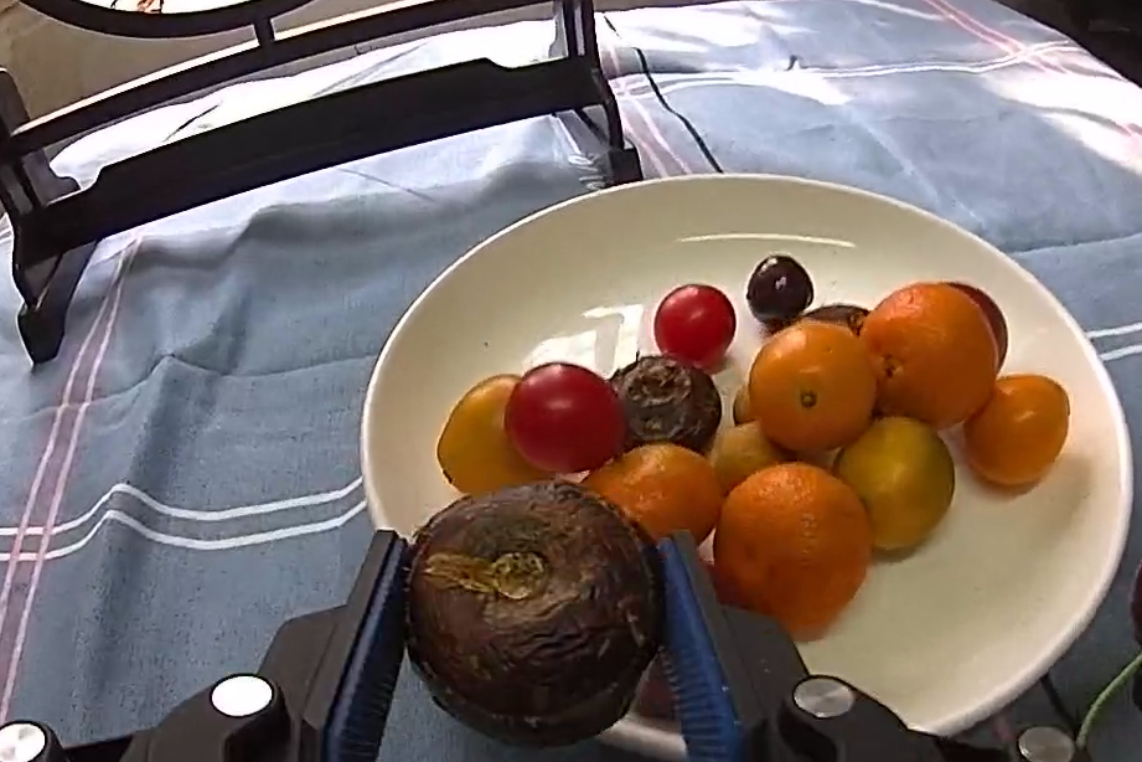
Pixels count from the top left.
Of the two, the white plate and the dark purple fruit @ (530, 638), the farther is the white plate.
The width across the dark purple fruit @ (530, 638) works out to 3.6 cm.
